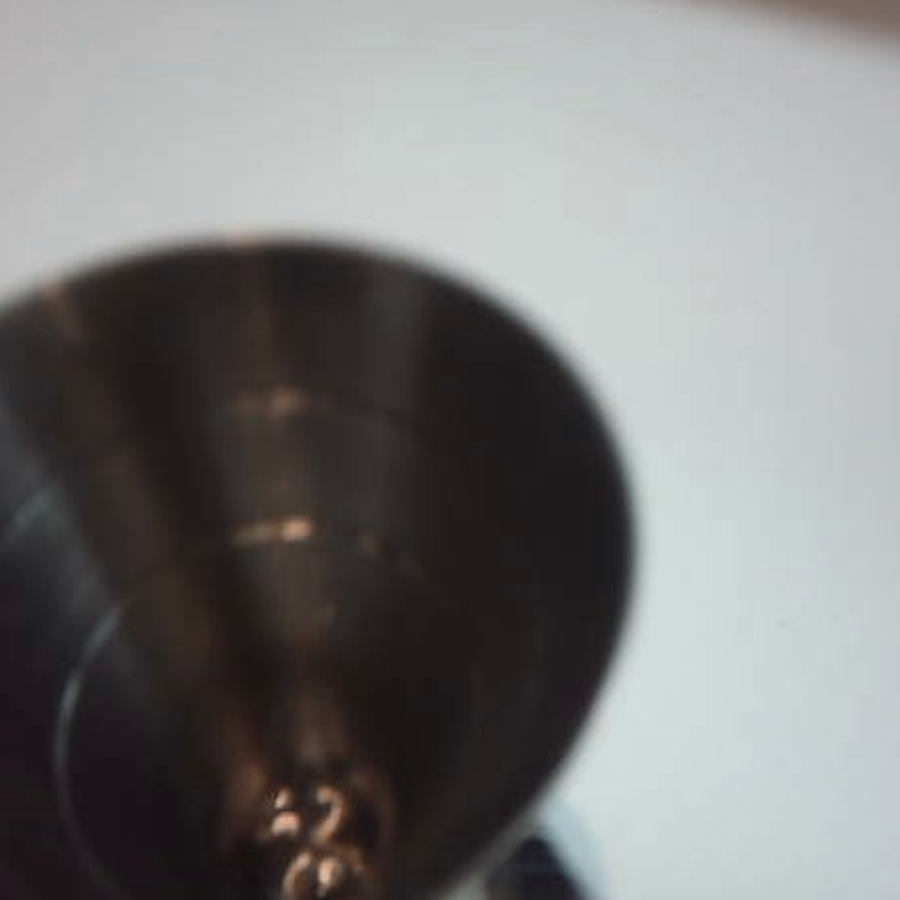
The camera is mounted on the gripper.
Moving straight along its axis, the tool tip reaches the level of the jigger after 0.080 meters.
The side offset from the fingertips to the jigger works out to 0.036 meters to the left.
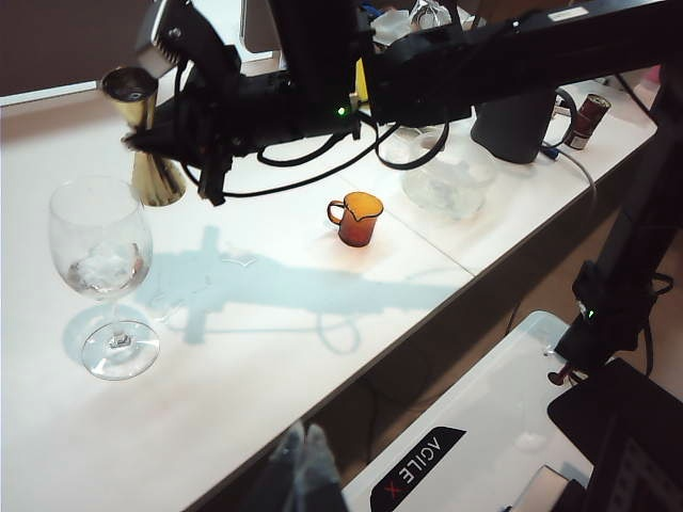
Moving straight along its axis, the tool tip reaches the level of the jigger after 0.328 meters.
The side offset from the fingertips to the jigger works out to 0.163 meters to the left.
